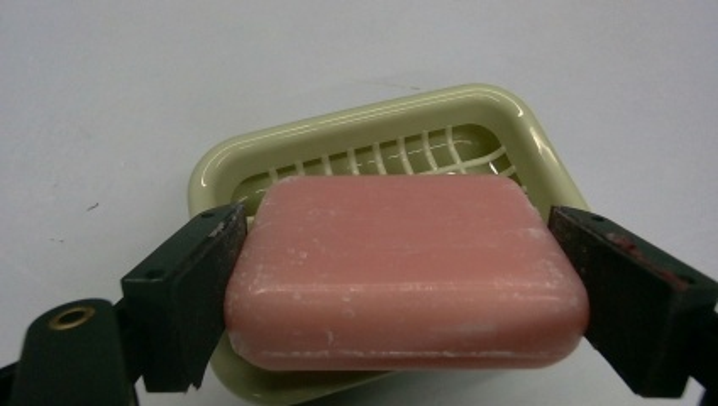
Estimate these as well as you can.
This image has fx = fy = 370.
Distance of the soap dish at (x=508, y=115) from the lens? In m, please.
0.133 m
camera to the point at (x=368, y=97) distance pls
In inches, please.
6.8 in
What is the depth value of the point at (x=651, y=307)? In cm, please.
6.4 cm
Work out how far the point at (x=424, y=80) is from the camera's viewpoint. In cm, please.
17.8 cm
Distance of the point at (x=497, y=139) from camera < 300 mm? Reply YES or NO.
YES
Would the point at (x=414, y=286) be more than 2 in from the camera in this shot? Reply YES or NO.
YES
